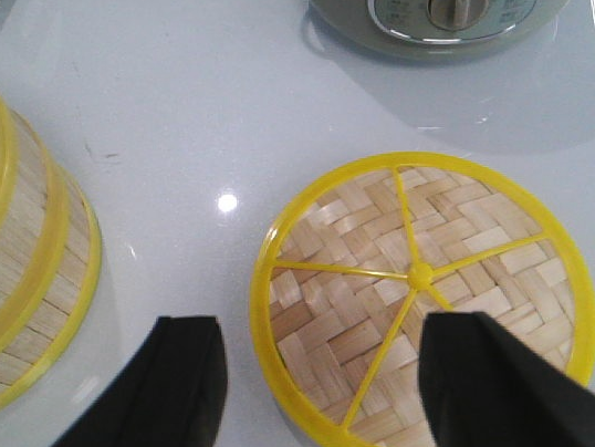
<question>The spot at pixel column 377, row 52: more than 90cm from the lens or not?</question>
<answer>no</answer>
